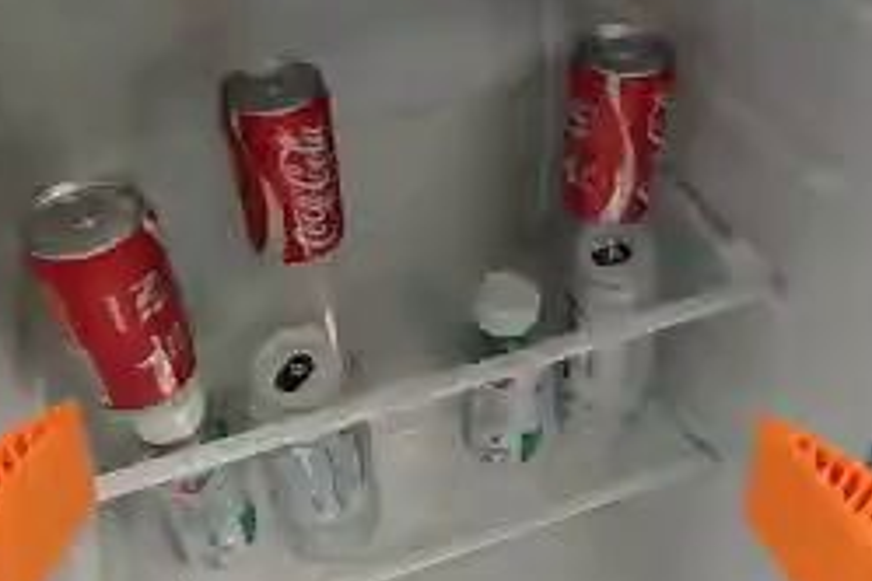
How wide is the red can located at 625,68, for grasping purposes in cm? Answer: 5.3 cm
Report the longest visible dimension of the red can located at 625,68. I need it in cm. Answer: 11.3 cm
